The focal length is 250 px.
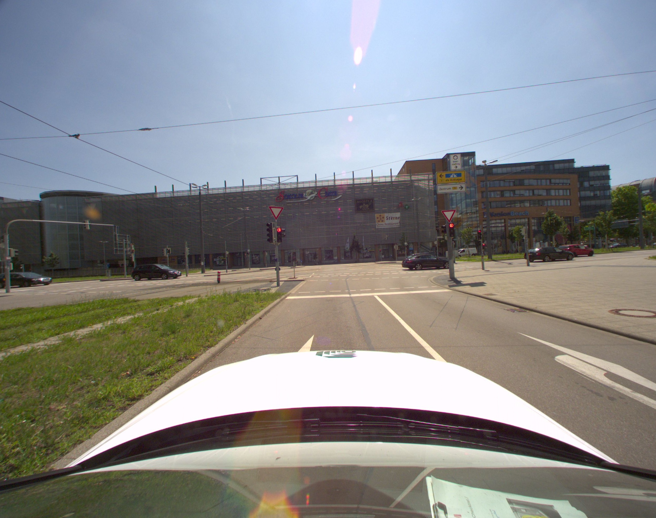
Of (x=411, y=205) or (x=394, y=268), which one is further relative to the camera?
(x=411, y=205)

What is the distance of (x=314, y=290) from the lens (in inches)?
456

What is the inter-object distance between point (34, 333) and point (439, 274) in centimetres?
1875

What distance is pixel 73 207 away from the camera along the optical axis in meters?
73.1

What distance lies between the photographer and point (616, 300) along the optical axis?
20.8 feet

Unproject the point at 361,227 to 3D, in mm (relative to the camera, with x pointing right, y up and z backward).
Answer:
(8087, 8412, -68858)

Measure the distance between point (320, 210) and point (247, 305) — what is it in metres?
63.4

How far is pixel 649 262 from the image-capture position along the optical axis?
577 inches

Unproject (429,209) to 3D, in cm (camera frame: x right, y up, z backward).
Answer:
(2668, 1303, -6785)

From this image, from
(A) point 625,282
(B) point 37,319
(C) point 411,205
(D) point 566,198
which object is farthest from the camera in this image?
(D) point 566,198

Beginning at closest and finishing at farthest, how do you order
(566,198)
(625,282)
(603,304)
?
1. (603,304)
2. (625,282)
3. (566,198)

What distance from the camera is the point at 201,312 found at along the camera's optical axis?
686cm

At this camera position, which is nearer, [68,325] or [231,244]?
[68,325]

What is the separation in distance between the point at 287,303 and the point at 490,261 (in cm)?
2921

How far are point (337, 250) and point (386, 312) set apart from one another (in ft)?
207

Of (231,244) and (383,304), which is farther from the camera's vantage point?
(231,244)

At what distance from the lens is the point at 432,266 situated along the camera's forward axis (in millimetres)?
22276

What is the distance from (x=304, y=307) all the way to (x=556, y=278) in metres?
11.1

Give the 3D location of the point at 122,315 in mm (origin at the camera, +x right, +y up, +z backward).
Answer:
(-6166, -1675, -7209)

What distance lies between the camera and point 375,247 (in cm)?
6920

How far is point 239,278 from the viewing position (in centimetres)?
2151

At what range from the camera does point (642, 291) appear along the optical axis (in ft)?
22.9

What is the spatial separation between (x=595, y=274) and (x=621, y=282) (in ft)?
10.7
